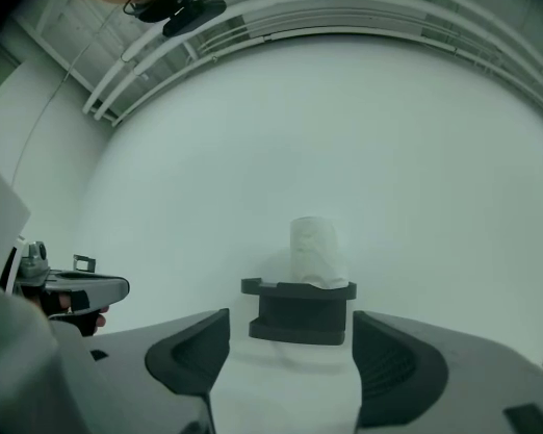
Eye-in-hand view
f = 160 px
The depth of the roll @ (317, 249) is 0.213 m.
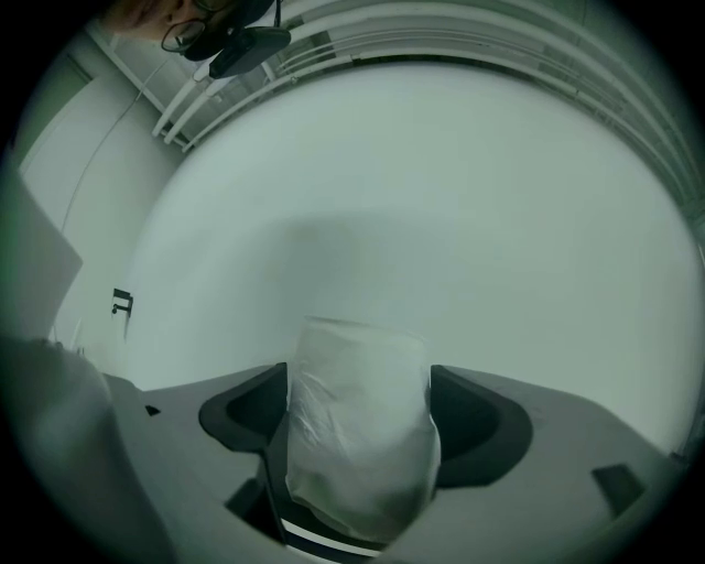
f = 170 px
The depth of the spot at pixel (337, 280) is 0.173 m.
